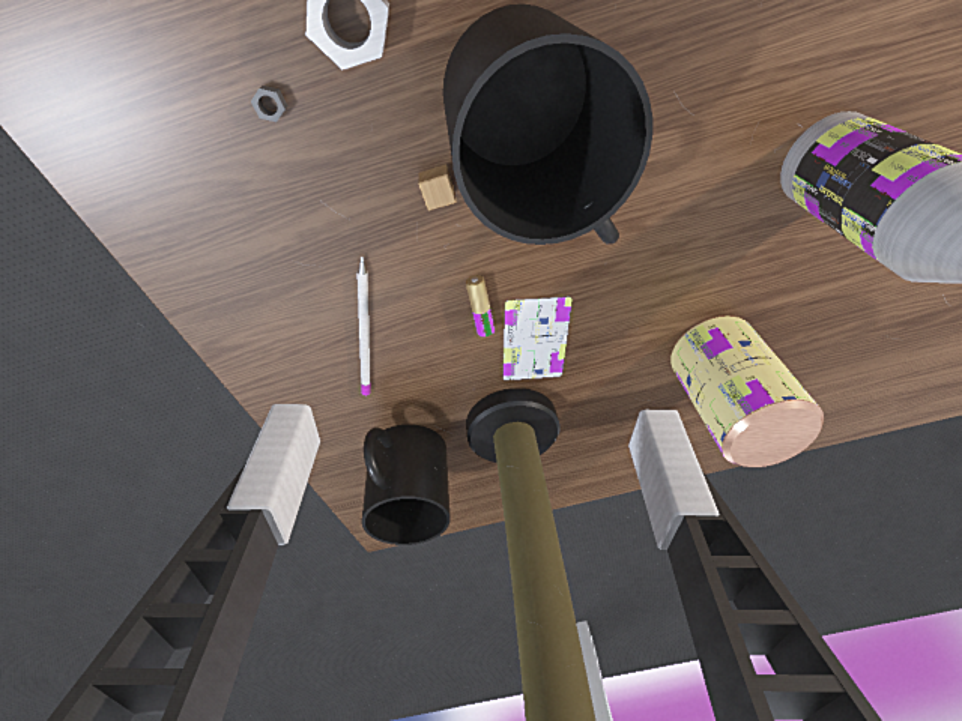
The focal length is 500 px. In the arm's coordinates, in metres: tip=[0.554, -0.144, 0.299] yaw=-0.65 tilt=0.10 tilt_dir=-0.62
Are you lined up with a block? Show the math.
Block: at (436, 187)
Going straight down, the gripper lands at: (442, 140)
Error right in the image ≈ -0.004 m
Error up in the image ≈ -0.022 m
Image right, in the arm's axes = (cos(yaw), sin(yaw)) = (cos(-0.65), sin(-0.65)) = (0.796, -0.605)
Image up, in the arm's axes = (-sin(yaw), cos(yaw)) = (0.605, 0.796)
Move = error right · image right + error up · image up = -0.004 · (0.796, -0.605) + (-0.022) · (0.605, 0.796) = (-0.016, -0.015) m
New position = tip + move = (0.554, -0.144) + (-0.016, -0.015) = (0.538, -0.159) m
Length of the move = √((-0.016)² + (-0.015)²) = 0.022 m
Lined up (within 0.02 m)? 0.022 ≥ 0.02, so no
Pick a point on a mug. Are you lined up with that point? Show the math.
Mug: at (544, 126)
Going straight down, the gripper lands at: (442, 140)
Error right in the image ≈ 0.064 m
Error up in the image ≈ 0.008 m
Image right, in the arm's axes = (cos(yaw), sin(yaw)) = (cos(-0.65), sin(-0.65)) = (0.796, -0.605)
Image up, in the arm's axes = (-sin(yaw), cos(yaw)) = (0.605, 0.796)
Move = error right · image right + error up · image up = 0.064 · (0.796, -0.605) + 0.008 · (0.605, 0.796) = (0.056, -0.032) m
New position = tip + move = (0.554, -0.144) + (0.056, -0.032) = (0.610, -0.176) m
Length of the move = √(0.056² + (-0.032)²) = 0.064 m
Lined up (within 0.02 m)? 0.064 ≥ 0.02, so no
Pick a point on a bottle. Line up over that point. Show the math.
Bottle: at (883, 193)
Going straight down, the gripper lands at: (442, 140)
Error right in the image ≈ 0.238 m
Error up in the image ≈ -0.005 m
Image right, in the arm's axes = (cos(yaw), sin(yaw)) = (cos(-0.65), sin(-0.65)) = (0.796, -0.605)
Image up, in the arm's axes = (-sin(yaw), cos(yaw)) = (0.605, 0.796)
Move = error right · image right + error up · image up = 0.238 · (0.796, -0.605) + (-0.005) · (0.605, 0.796) = (0.186, -0.148) m
New position = tip + move = (0.554, -0.144) + (0.186, -0.148) = (0.740, -0.292) m
Length of the move = √(0.186² + (-0.148)²) = 0.238 m
Already lined up (within 0.02 m)? 0.238 ≥ 0.02, so no
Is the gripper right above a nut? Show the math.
Nut: at (341, 47)
Going straight down, the gripper lands at: (442, 140)
Error right in the image ≈ -0.052 m
Error up in the image ≈ 0.053 m
Image right, in the arm's axes = (cos(yaw), sin(yaw)) = (cos(-0.65), sin(-0.65)) = (0.796, -0.605)
Image up, in the arm's axes = (-sin(yaw), cos(yaw)) = (0.605, 0.796)
Move = error right · image right + error up · image up = -0.052 · (0.796, -0.605) + 0.053 · (0.605, 0.796) = (-0.009, 0.074) m
New position = tip + move = (0.554, -0.144) + (-0.009, 0.074) = (0.545, -0.070) m
Length of the move = √((-0.009)² + 0.074²) = 0.075 m
Lined up (within 0.02 m)? 0.075 ≥ 0.02, so no
